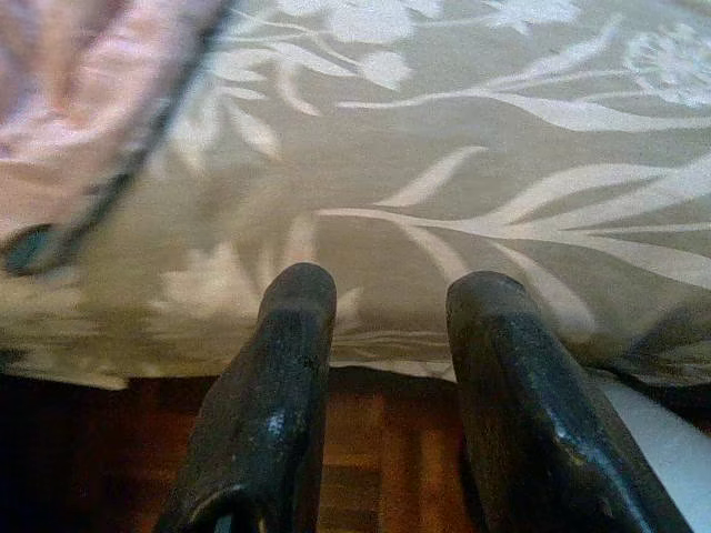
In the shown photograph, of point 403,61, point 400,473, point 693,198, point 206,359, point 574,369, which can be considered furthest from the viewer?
point 400,473

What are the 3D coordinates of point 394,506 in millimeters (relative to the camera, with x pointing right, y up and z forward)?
(45, -291, 551)

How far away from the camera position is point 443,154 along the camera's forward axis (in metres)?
0.22

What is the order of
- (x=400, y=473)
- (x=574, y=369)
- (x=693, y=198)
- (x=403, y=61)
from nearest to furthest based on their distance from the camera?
(x=574, y=369) < (x=693, y=198) < (x=403, y=61) < (x=400, y=473)

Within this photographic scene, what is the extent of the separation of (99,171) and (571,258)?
234 mm

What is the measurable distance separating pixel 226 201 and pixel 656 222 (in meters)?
0.21

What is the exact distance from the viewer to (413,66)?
0.778ft

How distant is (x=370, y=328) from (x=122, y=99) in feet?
0.57

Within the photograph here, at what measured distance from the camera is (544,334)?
7.0 centimetres

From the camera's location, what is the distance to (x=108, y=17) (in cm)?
22.9

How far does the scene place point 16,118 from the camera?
22.3 cm

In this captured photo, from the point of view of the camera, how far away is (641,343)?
0.24 meters

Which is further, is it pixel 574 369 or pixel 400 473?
pixel 400 473

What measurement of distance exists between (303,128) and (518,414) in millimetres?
203

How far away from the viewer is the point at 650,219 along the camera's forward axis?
0.21 metres

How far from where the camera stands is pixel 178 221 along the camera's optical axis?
0.23 m

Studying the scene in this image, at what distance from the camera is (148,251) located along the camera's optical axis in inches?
9.21

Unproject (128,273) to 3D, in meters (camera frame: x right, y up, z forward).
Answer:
(-0.122, -0.001, 0.237)

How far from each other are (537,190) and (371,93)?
98 millimetres

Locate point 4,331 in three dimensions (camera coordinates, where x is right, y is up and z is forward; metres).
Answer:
(-0.213, -0.036, 0.268)

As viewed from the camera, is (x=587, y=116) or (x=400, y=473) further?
(x=400, y=473)

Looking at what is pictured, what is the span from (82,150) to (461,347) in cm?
21.3

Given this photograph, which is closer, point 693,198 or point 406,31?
point 693,198
